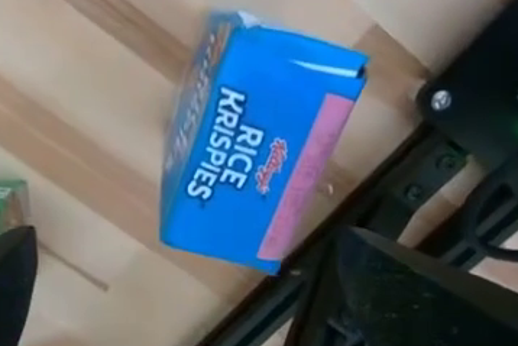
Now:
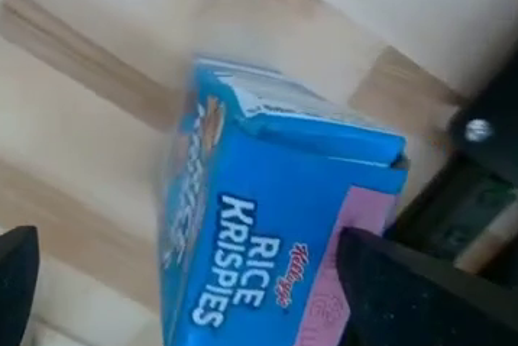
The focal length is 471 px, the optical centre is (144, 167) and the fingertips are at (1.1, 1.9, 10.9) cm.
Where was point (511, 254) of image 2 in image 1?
[459, 216]
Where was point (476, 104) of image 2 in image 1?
[441, 77]
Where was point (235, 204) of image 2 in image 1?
[230, 95]
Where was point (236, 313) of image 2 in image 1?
[222, 190]
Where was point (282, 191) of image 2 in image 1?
[271, 91]
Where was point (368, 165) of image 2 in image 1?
[339, 74]
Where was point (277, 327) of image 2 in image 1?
[254, 210]
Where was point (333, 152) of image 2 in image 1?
[312, 61]
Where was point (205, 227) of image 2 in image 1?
[206, 115]
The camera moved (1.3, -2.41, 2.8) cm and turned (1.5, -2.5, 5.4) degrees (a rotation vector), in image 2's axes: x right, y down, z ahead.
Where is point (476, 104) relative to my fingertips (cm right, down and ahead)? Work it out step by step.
In image 1: (441, 77)
Lens distortion: small
With the camera's turn undone = (441, 77) rotated by (-1.5, 2.5, -5.4) degrees = (459, 58)
Parallax in y = 58 - 104 = -46 px
Pixels from centre = 58 - 167 = -109 px
Depth = (focal length · move down - pixels from centre · move ahead) / parallax = (471 · (-2.41) - (-109) · 2.8) / (-46) = (-1135.11 - (-305.2)) / (-46) = -829.91 / (-46) = 18.0 cm
Right of the camera ≈ 12.9 cm
Down from the camera ≈ -2.4 cm
From the fingertips = (right, down, depth) - fingertips = (12.9, -2.4, 18.0) - (1.1, 1.9, 10.9) = (11.8, -4.3, 7.1) cm
Between the fingers? no
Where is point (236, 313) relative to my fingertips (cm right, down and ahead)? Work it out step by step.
In image 1: (222, 190)
Lens distortion: small
With the camera's turn undone = (222, 190) rotated by (-1.5, 2.5, -5.4) degrees = (246, 194)
Parallax in y = 194 - 313 = -119 px
Pixels from centre = 194 - 167 = 27 px
Depth = (focal length · move down - pixels from centre · move ahead) / parallax = (471 · (-2.41) - 27 · 2.8) / (-119) = (-1135.11 - 75.6) / (-119) = -1210.71 / (-119) = 10.2 cm
Right of the camera = (x - centre x) · depth / focal length = (236 - 144) · 10.2 / 471 = 2.0 cm
Down from the camera = (y - centre y) · depth / focal length = (313 - 167) · 10.2 / 471 = 3.2 cm
From the fingertips = (right, down, depth) - fingertips = (2.0, 3.2, 10.2) - (1.1, 1.9, 10.9) = (0.9, 1.3, -0.7) cm
Between the fingers? maybe
